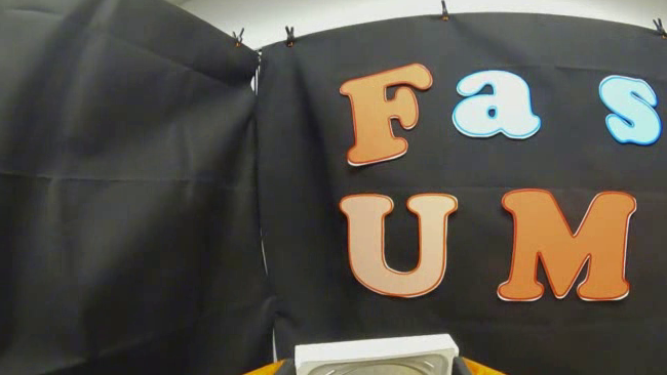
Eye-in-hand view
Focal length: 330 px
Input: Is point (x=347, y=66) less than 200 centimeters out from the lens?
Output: yep
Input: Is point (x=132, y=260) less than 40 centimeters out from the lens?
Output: nope
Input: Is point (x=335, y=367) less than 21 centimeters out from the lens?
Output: nope
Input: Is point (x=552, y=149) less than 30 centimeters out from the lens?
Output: nope
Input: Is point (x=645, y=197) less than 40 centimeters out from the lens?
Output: nope
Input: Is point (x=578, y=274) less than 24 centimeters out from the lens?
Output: nope
